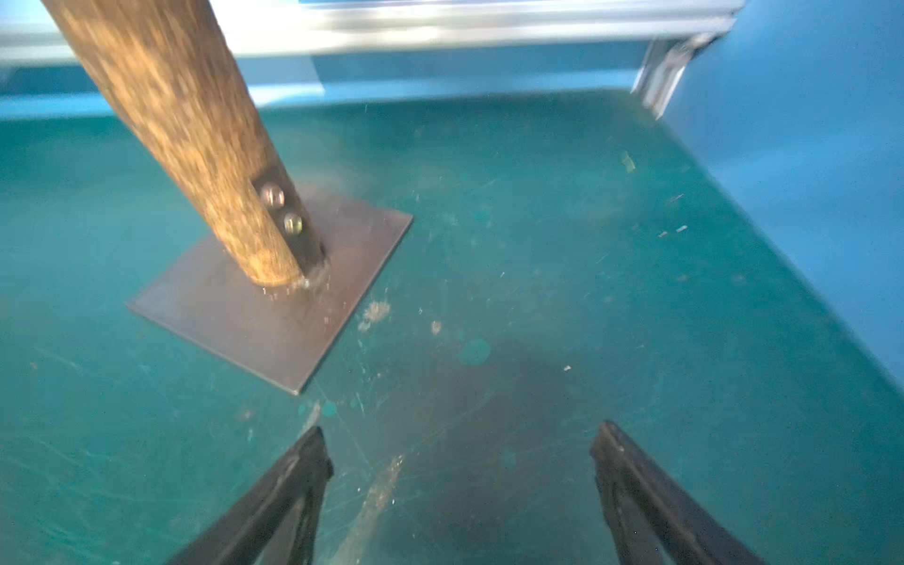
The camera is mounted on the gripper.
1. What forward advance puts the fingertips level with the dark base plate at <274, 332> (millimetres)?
109
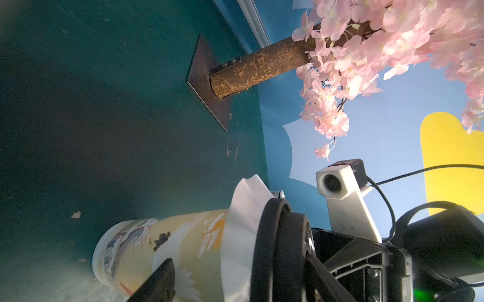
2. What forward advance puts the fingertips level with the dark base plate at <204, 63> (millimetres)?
322
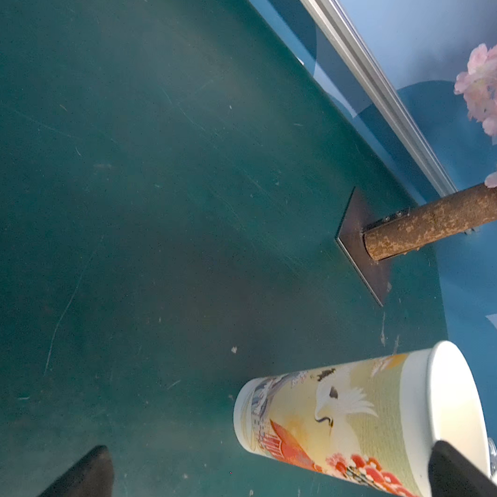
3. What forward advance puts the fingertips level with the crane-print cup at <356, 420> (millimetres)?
60
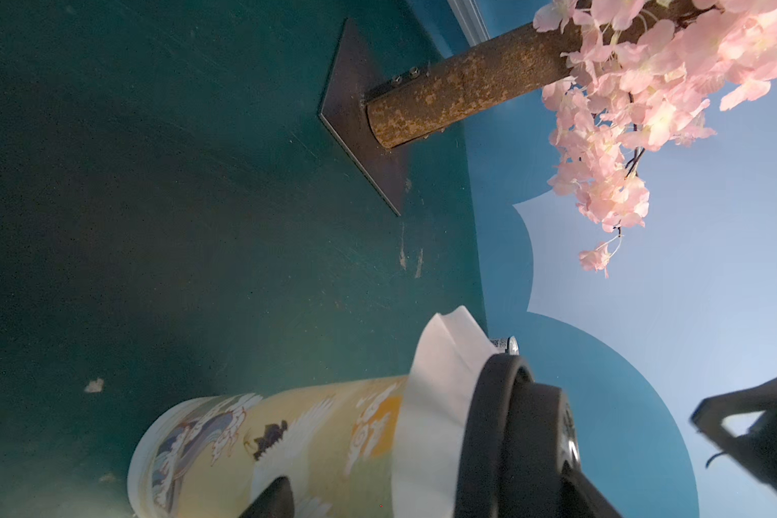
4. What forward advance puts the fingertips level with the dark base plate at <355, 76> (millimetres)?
326
